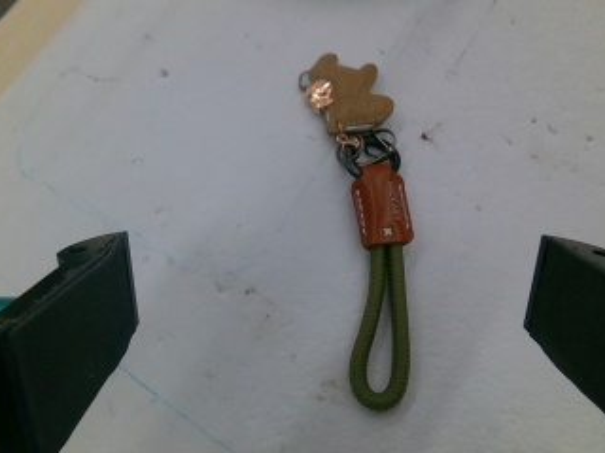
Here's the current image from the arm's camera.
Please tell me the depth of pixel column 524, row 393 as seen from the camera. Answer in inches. approximately 6.4 in
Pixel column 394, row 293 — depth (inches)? approximately 6.8 in
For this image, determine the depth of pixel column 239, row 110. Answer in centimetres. approximately 22.5 cm
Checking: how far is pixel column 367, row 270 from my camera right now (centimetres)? approximately 18.7 cm
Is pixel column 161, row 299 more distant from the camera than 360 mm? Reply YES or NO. NO
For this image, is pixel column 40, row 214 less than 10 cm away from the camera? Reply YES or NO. NO
